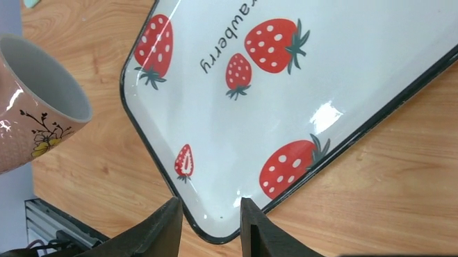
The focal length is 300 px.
Is the mug in the direction the gripper goes when it moves left in the camera image? Yes
In a sideways sweep starting at the far left edge of the camera view, does the gripper line up with the mug after or before its current spot? Before
